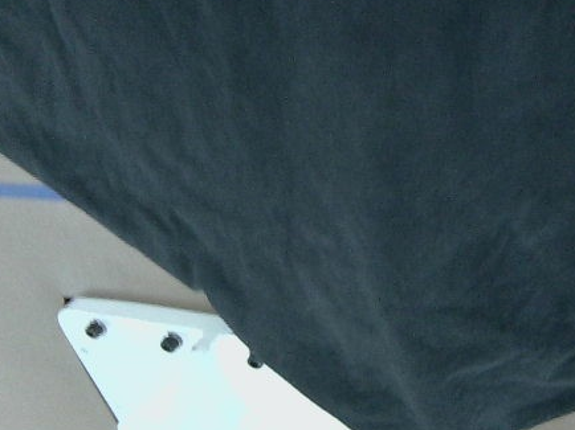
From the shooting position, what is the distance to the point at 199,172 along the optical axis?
0.289 metres

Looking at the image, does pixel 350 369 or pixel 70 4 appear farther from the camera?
pixel 350 369

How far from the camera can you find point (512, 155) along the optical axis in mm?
219

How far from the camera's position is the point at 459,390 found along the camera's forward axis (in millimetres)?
295

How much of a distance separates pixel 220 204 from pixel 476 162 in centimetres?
12.5

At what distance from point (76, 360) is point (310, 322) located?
9.01 inches

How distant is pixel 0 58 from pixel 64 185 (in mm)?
71

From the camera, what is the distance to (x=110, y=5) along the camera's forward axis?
10.07 inches

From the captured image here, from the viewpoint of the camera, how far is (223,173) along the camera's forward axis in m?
0.284

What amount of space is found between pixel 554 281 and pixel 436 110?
0.088 metres

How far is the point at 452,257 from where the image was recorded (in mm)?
258

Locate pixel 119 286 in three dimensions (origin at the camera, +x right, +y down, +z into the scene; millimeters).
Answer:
(-102, 44, 382)

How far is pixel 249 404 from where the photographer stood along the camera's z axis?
373mm

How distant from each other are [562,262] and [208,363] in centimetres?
21.4

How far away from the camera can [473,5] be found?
0.639 feet

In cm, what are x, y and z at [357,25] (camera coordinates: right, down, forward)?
(2.4, -6.6, 21.4)

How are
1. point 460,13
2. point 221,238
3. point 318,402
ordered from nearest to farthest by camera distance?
1. point 460,13
2. point 221,238
3. point 318,402

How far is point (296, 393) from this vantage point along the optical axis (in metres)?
0.348

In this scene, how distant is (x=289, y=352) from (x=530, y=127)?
0.602 feet

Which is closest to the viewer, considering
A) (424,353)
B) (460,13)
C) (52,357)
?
(460,13)

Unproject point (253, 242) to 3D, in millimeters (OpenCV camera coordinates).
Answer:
(-16, 14, 302)

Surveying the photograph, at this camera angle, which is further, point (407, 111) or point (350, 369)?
point (350, 369)

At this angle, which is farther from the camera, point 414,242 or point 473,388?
point 473,388
